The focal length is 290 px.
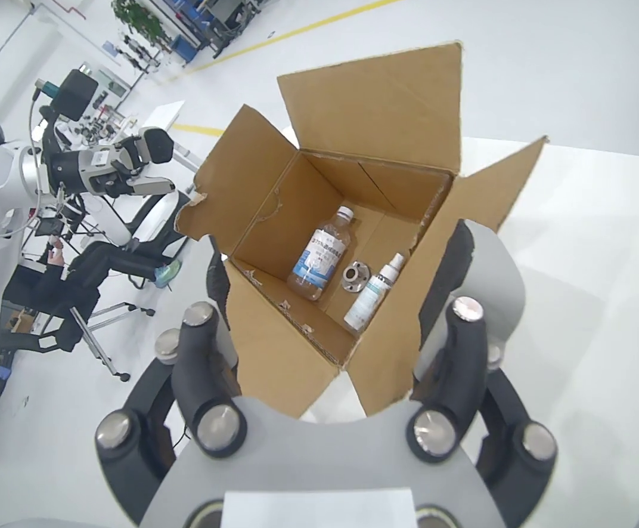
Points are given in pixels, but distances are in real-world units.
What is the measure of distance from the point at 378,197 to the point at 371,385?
33.8cm

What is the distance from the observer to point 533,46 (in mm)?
1117

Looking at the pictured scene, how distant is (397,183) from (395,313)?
8.32 inches

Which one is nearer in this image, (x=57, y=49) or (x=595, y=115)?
(x=595, y=115)

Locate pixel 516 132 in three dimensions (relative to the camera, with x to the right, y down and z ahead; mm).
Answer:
(797, -529, 1045)

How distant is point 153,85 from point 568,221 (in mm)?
6645

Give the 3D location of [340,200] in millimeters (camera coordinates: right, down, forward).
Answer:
(40, -137, 603)

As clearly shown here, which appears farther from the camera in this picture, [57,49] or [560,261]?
[57,49]

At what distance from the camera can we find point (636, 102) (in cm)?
80.4

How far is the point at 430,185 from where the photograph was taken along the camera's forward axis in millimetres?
329

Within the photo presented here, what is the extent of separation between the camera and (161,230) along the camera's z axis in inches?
83.27

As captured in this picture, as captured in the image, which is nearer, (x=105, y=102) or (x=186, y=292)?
(x=186, y=292)

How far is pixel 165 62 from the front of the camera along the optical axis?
4831 mm

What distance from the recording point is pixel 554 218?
350 mm

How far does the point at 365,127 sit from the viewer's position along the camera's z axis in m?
0.339

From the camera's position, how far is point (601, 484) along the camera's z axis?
249 millimetres

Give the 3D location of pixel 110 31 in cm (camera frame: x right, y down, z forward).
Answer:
(-370.7, -403.2, 448.2)

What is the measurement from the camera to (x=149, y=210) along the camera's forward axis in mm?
2236

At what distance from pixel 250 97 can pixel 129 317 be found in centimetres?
227.2

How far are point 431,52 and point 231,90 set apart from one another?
11.614ft

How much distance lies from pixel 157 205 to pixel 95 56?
491.6 cm

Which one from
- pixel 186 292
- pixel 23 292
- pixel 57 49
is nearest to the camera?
pixel 186 292

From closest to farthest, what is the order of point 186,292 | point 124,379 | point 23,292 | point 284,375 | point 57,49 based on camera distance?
point 186,292 → point 284,375 → point 23,292 → point 124,379 → point 57,49
